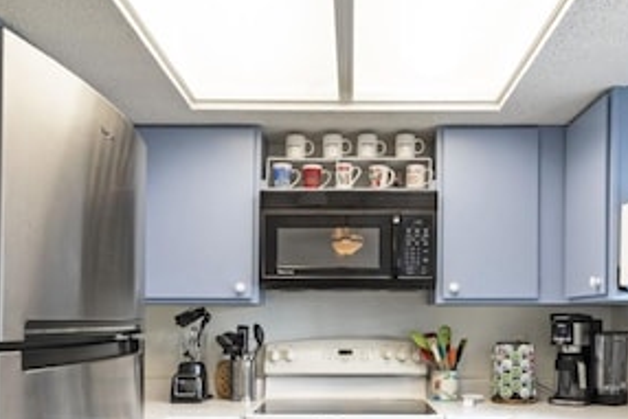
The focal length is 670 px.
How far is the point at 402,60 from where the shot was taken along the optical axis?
233 centimetres

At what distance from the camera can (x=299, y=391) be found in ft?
9.72

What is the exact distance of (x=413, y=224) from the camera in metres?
2.76

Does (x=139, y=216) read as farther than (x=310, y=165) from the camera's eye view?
No

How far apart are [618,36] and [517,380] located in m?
1.47

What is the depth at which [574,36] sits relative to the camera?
6.37ft

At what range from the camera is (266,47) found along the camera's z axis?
7.55 feet

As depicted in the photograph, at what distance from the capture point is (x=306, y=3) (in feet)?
6.62

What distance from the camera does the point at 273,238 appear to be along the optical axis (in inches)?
110

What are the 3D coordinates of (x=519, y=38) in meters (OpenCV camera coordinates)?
(0.65, -0.52, 2.15)

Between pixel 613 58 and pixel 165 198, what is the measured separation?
1.75 metres

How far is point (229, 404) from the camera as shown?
275 centimetres

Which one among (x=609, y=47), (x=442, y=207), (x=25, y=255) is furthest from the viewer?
(x=442, y=207)

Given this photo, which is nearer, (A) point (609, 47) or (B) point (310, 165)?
(A) point (609, 47)

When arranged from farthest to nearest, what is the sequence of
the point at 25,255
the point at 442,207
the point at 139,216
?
the point at 442,207 > the point at 139,216 > the point at 25,255

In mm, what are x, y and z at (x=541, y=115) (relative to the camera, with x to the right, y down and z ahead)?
(905, -364, 2684)

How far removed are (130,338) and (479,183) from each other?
1.81 meters

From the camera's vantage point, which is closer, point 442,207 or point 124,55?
point 124,55

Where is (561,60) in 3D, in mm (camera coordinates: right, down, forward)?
(769, -453, 2119)

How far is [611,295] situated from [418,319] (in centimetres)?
95

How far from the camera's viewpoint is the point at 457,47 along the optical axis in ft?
7.47

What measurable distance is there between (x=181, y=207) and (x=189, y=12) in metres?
0.94

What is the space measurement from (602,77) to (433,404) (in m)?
1.41
